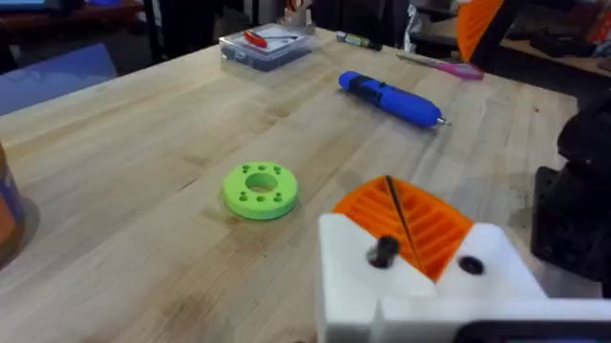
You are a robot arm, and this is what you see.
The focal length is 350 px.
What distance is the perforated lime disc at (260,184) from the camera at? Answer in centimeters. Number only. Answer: 43.3
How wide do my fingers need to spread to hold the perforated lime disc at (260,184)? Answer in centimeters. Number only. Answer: 8.6
